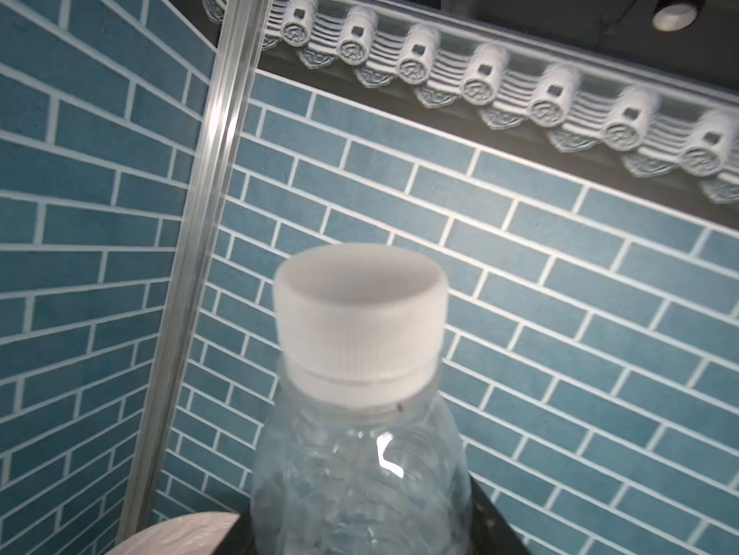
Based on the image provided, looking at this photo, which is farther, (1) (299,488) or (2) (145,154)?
(2) (145,154)

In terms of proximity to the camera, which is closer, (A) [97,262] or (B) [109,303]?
(A) [97,262]

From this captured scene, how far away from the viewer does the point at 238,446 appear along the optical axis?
48.3 cm

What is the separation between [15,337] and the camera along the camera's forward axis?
0.926ft

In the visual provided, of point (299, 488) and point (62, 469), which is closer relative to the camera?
point (299, 488)

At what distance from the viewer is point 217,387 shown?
0.483m

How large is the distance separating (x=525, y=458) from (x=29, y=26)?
62.3 centimetres

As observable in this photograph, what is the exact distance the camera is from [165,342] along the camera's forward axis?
46.0cm

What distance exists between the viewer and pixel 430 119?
1.281ft

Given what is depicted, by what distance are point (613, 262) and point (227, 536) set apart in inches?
16.96

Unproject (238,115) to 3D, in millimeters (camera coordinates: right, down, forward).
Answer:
(-177, -200, 433)

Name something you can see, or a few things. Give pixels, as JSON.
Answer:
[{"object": "clear bottle", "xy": [363, 456]}]

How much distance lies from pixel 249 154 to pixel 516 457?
0.528 meters

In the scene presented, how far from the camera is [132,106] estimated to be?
0.331 metres

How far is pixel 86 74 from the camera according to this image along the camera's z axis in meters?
0.286

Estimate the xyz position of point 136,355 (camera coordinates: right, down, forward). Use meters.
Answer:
(-0.331, 0.104, 0.430)

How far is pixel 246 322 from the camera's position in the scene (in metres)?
0.464

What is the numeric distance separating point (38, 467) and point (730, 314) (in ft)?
2.588
